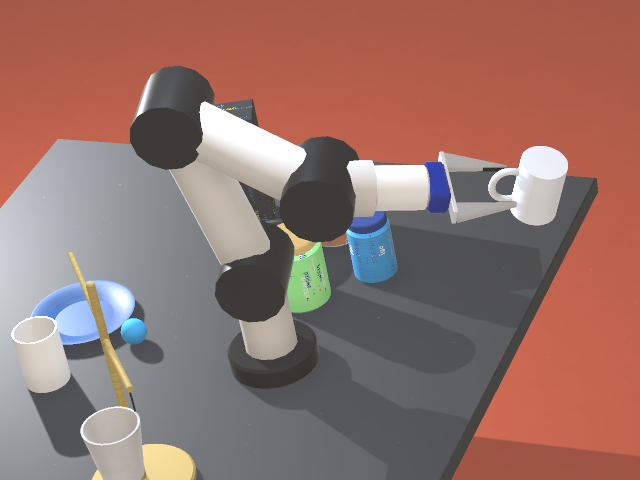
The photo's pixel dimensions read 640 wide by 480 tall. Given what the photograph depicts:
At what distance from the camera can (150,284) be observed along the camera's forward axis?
12.502ft

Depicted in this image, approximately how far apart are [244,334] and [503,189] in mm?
568

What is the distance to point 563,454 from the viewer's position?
4302 millimetres

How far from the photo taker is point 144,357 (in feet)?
11.98

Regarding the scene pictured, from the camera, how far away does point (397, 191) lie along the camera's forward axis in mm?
3296

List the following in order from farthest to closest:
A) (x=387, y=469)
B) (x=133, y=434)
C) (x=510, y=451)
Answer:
(x=510, y=451) → (x=387, y=469) → (x=133, y=434)

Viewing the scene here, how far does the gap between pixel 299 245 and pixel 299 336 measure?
0.14 meters

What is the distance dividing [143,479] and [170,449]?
0.227 feet

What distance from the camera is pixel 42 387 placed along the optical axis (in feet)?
11.85

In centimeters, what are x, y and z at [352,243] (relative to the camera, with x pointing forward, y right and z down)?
(367.4, 4.9, 0.5)

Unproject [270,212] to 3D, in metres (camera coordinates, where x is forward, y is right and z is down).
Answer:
(3.870, -0.079, -0.044)

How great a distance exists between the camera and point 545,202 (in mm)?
3341

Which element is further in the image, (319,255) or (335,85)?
(335,85)

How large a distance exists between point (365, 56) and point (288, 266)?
2.18 meters

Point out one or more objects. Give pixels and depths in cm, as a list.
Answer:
- ball (133, 331): 365.7 cm

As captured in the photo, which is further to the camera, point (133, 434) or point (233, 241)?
point (233, 241)

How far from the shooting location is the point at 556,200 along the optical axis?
10.998 feet

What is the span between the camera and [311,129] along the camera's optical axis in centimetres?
537.1
